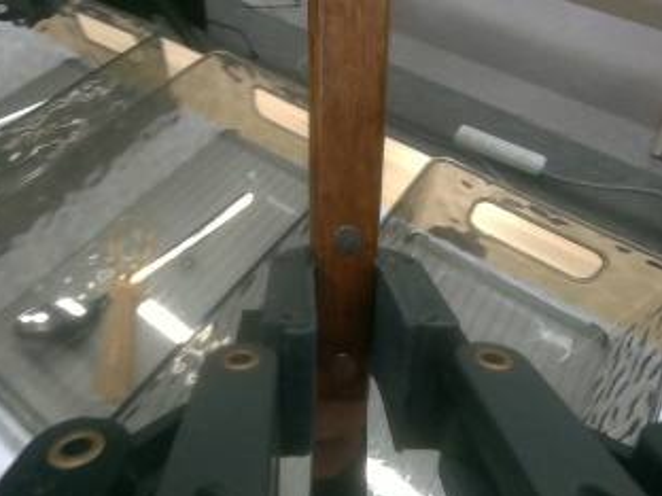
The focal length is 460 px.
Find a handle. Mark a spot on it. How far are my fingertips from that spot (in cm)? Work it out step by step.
Where the fingertips would meet: pixel (337, 281), depth ≈ 11.2 cm
Handle: pixel (115, 357), depth ≈ 28.8 cm
Ahead = object depth − fingertip depth = 28.8 − 11.2 = 17.6 cm
Right of the fingertips ≈ -12.4 cm
Down from the fingertips ≈ 5.8 cm
Total distance = √(ahead² + right² + down²) = √(17.6² + (-12.4)² + 5.8²) = 22.3 cm
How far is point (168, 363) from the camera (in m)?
0.21
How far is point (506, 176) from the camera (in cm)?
139.1
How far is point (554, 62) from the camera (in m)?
1.72
